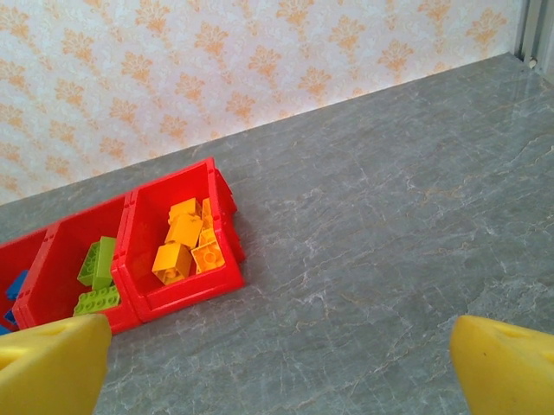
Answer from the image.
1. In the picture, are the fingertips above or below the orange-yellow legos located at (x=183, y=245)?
The fingertips appear below the orange-yellow legos located at (x=183, y=245) in the picture.
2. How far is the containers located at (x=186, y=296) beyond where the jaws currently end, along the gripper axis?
Close to 0.212 metres.
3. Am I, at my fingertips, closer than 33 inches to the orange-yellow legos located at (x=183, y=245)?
yes
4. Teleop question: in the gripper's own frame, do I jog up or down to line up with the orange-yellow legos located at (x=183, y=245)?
Shift down.
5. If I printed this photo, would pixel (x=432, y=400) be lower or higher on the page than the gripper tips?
In the photo, pixel (x=432, y=400) appears lower than the gripper tips.
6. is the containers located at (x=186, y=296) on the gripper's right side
no
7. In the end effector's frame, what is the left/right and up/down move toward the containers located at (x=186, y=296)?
Go 0.101 metres to the left and 0.173 metres down.
